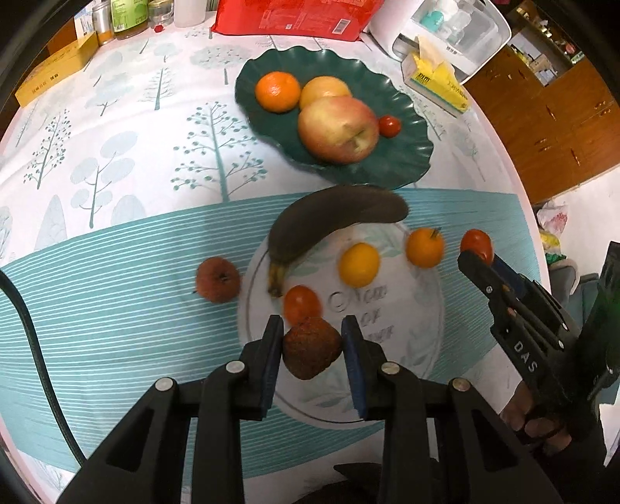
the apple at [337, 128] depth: 16 cm.
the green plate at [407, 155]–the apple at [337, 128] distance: 13 cm.
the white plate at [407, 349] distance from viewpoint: 20 cm.
